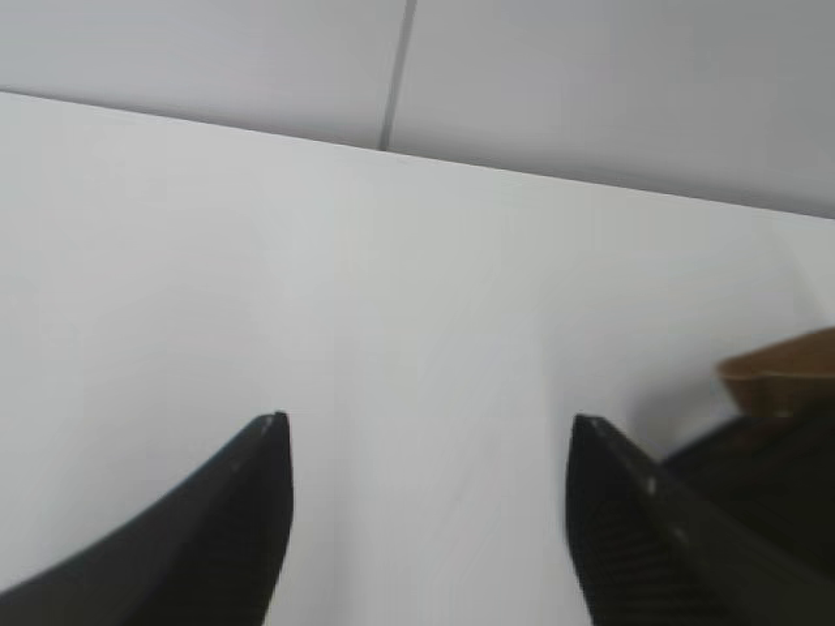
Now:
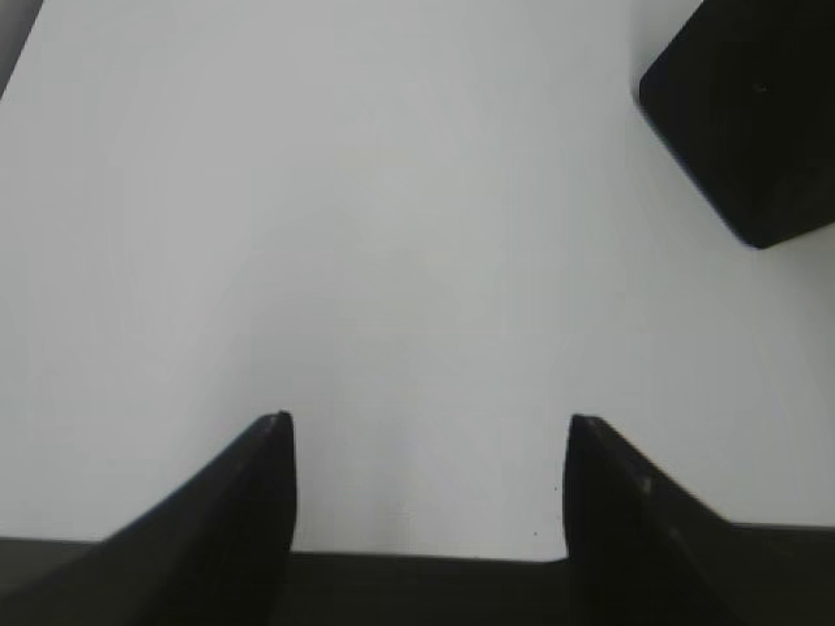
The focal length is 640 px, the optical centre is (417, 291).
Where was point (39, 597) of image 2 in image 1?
on the gripper
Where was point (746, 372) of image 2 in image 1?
out of view
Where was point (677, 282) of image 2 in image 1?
out of view
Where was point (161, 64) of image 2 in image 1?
out of view
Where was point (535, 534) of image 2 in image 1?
out of view
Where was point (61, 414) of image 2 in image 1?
out of view
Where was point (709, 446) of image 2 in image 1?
out of view
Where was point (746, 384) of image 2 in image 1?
out of view
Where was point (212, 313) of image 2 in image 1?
out of view
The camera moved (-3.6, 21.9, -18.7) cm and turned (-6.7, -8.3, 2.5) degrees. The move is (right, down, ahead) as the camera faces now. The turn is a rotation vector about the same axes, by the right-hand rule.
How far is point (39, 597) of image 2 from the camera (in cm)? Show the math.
Same point in image 1: it moves with the camera, so can't triangulate
Estimated depth ≈ 6.5 cm
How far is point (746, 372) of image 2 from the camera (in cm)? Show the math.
Same point in image 1: out of view, so can't triangulate
Estimated depth ≈ 37.9 cm
